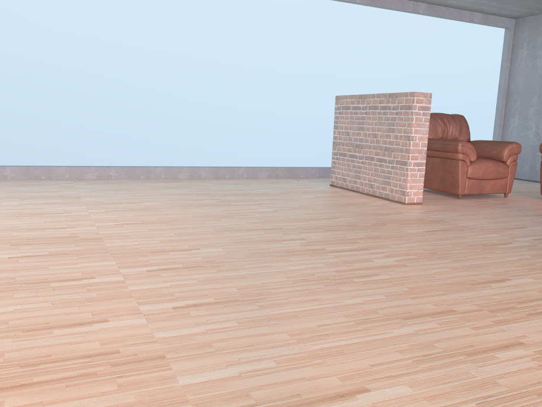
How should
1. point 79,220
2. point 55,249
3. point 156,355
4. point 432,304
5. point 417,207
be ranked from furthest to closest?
1. point 417,207
2. point 79,220
3. point 55,249
4. point 432,304
5. point 156,355

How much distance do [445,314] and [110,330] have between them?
50.0 inches

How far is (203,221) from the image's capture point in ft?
12.1

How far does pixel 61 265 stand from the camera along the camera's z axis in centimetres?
250

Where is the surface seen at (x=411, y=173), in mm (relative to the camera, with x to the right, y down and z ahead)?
(1329, -280, 4857)

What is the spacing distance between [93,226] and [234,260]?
3.93 ft

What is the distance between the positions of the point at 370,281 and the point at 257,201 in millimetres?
2376

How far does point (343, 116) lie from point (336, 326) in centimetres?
426

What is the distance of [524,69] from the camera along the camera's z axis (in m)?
7.85

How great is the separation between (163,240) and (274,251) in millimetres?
685

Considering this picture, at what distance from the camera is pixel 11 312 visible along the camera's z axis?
1.89 m

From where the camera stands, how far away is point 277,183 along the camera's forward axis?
20.1 feet

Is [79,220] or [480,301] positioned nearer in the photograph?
[480,301]

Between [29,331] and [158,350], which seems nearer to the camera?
[158,350]

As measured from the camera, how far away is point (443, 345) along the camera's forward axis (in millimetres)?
1747

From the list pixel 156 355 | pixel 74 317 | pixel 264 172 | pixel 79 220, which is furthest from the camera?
pixel 264 172

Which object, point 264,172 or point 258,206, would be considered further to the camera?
point 264,172

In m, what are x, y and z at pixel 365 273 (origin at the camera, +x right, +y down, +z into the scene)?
(0.47, 0.35, 2.57)

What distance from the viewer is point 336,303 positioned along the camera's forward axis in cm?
211

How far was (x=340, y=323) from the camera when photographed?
1902 mm

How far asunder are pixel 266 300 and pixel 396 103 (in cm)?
340

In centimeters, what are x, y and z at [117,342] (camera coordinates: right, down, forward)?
(-50, 45, 167)

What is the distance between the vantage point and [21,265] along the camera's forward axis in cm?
246
